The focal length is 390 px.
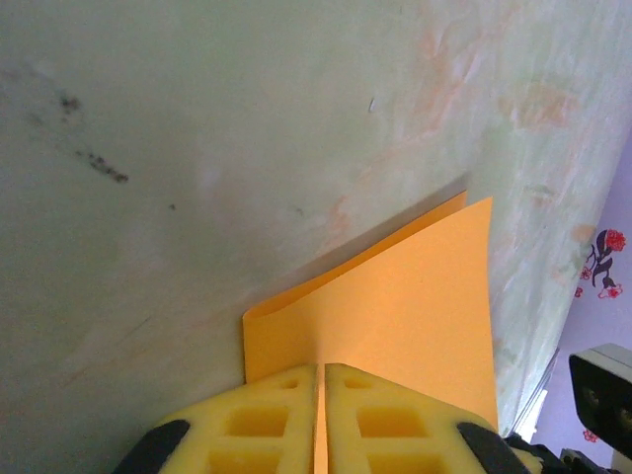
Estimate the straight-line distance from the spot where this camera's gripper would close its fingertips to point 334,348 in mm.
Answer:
4

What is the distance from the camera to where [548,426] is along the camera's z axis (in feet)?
2.201

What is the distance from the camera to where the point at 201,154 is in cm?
5.7

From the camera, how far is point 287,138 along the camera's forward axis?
69mm

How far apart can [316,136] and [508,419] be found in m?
0.440

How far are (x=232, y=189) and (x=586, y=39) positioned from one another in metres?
0.226

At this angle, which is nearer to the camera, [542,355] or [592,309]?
[542,355]

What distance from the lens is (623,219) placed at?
21.11 inches

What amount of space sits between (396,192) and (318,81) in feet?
0.134

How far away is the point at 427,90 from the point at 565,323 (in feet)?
2.173

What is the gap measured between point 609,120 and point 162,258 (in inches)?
16.08

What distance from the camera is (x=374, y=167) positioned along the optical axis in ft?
0.298

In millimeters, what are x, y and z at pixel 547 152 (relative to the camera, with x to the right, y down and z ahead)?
(125, -45, 208)

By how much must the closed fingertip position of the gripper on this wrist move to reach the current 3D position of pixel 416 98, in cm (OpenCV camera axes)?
(2.4, -6.4, 0.0)

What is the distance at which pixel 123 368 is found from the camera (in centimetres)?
5.8

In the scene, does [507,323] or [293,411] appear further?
[507,323]

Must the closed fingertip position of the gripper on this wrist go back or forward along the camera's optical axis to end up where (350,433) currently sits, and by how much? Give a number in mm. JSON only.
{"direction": "back", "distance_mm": 34}

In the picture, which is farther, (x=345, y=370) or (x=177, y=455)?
(x=345, y=370)

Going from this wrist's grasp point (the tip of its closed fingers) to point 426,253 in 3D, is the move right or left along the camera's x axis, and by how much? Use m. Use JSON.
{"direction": "right", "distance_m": 0.033}

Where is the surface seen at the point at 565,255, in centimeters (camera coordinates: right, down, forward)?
(23.7, 1.8, 36.5)

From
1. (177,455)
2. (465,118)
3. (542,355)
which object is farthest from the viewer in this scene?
(542,355)

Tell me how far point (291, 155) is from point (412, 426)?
5.3 centimetres

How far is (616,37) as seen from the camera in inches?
9.96

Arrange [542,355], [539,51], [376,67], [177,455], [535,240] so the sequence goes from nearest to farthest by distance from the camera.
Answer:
[177,455] → [376,67] → [539,51] → [535,240] → [542,355]

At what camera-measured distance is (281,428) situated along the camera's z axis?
2.83 inches

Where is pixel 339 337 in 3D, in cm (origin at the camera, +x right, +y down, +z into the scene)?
(0.6, 2.5, 9.8)

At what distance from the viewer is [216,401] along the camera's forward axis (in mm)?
71
